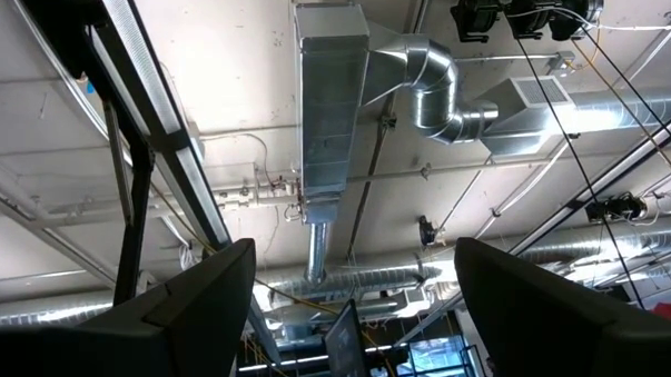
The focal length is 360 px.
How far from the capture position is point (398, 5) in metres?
1.85

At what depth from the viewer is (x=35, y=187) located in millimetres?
2500

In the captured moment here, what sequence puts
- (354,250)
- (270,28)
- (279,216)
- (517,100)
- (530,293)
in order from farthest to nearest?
(354,250) > (279,216) > (517,100) > (270,28) > (530,293)

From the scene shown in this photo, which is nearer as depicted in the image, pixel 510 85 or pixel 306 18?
pixel 306 18

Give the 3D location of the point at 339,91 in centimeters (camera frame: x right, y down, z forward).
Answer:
(2.1, -50.1, 186.3)

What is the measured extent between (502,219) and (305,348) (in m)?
3.34

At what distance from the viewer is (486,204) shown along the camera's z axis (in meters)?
3.78

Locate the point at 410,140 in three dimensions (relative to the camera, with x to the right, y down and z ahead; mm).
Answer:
(587, -379, 2867)

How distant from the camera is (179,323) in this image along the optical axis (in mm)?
61

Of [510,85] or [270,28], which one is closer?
[270,28]

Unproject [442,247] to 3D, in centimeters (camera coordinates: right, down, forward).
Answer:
(129.8, 71.8, 442.3)

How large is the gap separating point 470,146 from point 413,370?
372.6cm

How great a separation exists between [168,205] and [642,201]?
5137mm

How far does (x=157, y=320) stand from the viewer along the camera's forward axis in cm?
5.9

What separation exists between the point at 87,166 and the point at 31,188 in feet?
1.56

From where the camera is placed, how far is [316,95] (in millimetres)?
1854

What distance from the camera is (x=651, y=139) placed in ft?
7.27

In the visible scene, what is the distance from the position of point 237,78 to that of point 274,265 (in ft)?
8.29

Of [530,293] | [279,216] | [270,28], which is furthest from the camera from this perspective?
[279,216]

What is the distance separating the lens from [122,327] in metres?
0.06

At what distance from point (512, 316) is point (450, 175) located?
11.107 feet

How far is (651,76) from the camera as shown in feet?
8.01

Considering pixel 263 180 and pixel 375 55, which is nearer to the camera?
pixel 375 55
